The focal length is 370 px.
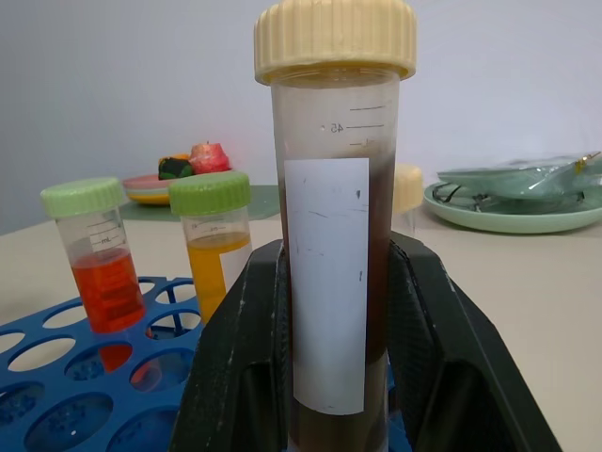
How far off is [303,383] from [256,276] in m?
0.028

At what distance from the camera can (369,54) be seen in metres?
0.063

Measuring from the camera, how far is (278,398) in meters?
0.062

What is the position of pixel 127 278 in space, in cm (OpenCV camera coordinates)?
(-8.6, 2.7, 18.7)

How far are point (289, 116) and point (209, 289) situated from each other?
0.105 meters

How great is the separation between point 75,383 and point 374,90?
6.22 inches

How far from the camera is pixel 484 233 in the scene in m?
0.381

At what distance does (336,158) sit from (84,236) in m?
0.147

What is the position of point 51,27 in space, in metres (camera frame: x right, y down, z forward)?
(-0.543, -0.438, 0.809)

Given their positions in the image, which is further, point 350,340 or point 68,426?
point 68,426

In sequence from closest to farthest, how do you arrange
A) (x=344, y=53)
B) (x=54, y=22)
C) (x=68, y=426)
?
1. (x=344, y=53)
2. (x=68, y=426)
3. (x=54, y=22)

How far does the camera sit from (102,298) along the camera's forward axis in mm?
182

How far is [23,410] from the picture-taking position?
5.55 inches

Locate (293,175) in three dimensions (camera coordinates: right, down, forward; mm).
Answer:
(-1, -10, 73)

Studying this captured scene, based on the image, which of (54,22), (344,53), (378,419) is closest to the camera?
(344,53)

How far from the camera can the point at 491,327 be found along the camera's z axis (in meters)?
0.062

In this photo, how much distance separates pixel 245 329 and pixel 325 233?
23mm

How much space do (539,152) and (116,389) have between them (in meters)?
0.569

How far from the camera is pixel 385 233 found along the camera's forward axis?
0.077 metres

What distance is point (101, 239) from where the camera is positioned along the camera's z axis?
0.174 metres

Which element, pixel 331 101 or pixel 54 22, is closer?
pixel 331 101

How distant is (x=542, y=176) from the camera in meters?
0.364

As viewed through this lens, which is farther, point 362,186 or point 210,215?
point 210,215
